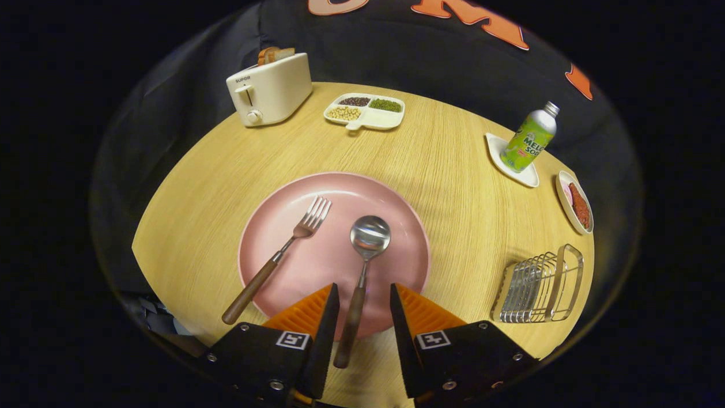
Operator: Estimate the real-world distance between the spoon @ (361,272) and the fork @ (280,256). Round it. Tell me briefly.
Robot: The direct distance between the spoon @ (361,272) and the fork @ (280,256) works out to 3 inches.
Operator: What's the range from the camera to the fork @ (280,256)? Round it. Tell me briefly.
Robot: From the viewpoint of this photo, the fork @ (280,256) is 7 inches away.
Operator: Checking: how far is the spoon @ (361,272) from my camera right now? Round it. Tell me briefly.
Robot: The distance from the camera to the spoon @ (361,272) is 7 inches.
